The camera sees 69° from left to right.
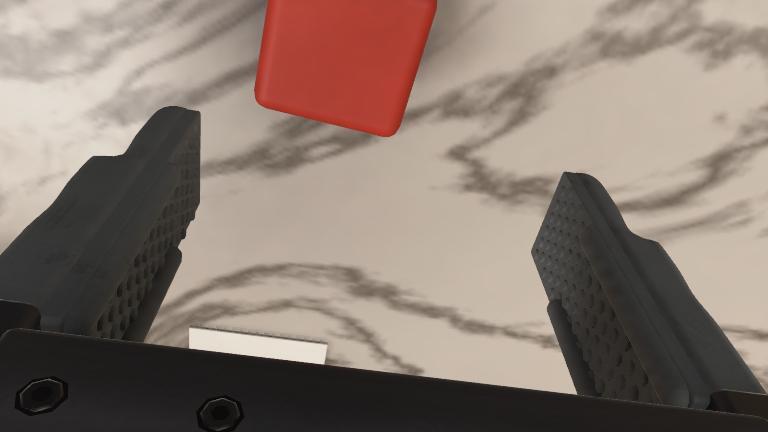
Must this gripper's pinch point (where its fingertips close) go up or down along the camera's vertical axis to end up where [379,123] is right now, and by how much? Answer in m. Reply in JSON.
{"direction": "up", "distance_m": 0.029}

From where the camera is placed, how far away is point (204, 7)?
257mm

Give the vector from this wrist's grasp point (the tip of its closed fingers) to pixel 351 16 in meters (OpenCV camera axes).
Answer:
(-0.010, -0.063, 0.048)

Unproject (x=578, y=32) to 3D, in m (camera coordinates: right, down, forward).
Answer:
(0.091, -0.086, 0.265)

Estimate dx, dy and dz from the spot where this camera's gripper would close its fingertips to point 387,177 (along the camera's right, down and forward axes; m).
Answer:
(0.003, -0.013, 0.153)

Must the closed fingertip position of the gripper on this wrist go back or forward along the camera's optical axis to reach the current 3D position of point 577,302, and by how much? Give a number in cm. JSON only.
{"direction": "back", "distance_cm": 2.1}

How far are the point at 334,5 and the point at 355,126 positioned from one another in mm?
47

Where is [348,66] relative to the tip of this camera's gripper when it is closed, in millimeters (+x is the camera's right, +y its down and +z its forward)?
(-12, -48, 58)

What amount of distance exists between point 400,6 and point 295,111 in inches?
2.24

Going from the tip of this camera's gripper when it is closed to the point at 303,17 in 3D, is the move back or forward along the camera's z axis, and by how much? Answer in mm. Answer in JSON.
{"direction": "forward", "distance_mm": 48}

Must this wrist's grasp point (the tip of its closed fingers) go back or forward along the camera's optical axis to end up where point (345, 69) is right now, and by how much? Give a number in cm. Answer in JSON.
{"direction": "forward", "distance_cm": 5.9}

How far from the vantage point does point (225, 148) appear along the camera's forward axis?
0.296m

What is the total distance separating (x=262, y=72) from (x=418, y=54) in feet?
0.194

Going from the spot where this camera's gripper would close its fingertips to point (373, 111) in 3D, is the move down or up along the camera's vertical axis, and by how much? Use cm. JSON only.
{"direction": "up", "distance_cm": 3.3}

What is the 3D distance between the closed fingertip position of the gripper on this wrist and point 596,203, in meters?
0.056

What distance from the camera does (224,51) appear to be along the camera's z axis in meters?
0.268

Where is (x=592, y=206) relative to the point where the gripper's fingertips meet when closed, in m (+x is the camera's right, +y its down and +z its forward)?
(0.052, 0.006, -0.017)

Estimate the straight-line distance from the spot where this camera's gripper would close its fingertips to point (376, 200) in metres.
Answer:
0.161

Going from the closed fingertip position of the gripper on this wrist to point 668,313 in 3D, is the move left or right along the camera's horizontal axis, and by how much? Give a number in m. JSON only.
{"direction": "right", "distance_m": 0.054}

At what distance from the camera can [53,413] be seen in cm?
5.6
